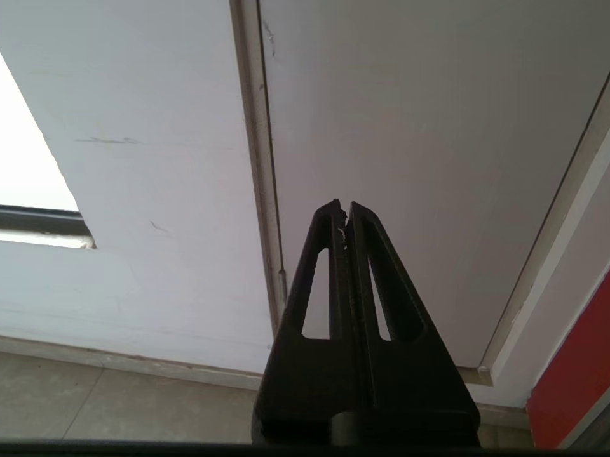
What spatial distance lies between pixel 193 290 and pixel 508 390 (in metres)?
0.838

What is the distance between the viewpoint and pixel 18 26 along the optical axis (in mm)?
658

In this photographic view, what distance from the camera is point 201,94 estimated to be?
2.223ft

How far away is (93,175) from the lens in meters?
0.832

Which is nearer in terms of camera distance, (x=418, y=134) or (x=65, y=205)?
(x=418, y=134)

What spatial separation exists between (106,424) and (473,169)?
47.37 inches

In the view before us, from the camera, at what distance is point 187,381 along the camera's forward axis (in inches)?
51.09

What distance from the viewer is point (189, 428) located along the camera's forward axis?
118.7 centimetres

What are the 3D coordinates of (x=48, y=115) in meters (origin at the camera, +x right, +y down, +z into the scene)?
(-0.463, -0.205, 0.757)

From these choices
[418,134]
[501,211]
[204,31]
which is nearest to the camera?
[204,31]

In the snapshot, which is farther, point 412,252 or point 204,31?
point 412,252

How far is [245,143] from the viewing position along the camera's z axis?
0.723 m

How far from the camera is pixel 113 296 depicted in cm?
109.8

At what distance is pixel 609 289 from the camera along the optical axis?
74.2 centimetres

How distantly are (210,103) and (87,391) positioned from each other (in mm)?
1067

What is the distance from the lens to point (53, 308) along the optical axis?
119.9 cm

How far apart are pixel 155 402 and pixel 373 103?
108.8 cm

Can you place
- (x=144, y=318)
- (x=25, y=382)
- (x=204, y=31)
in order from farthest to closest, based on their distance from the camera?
(x=25, y=382)
(x=144, y=318)
(x=204, y=31)

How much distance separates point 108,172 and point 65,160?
0.285 feet

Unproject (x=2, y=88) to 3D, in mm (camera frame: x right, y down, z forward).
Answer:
(-590, -273, 821)

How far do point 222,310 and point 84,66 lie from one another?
615 mm

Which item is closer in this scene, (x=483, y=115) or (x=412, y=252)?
(x=483, y=115)

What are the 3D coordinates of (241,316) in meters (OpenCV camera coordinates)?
(-0.162, 0.224, 1.056)
